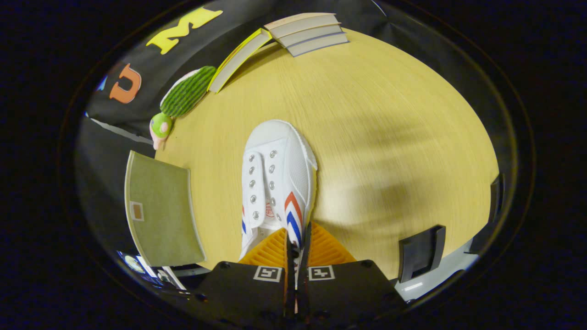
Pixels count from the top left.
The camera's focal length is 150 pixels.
1. I'd like to know which is nearer the camera: the green striped plush toy at (183, 94) or the round wooden bench at (367, 137).
The round wooden bench.
2. Distance, the green striped plush toy at (183, 94) to the round wooden bench at (367, 137)? In millimetres, please.
Roughly 587 mm.
3. distance from camera to the point at (240, 107)? In millimetres, please.
Roughly 290 mm.
4. What margin of depth does the point at (226, 225) have over the point at (377, 216)? In millimetres, please.
Roughly 95 mm.
5. So how far away from us is the point at (412, 180) in this picture? In millimetres, please.
Roughly 137 mm.
6. Estimate depth: the point at (169, 160). In millimetres, please.
Roughly 444 mm.
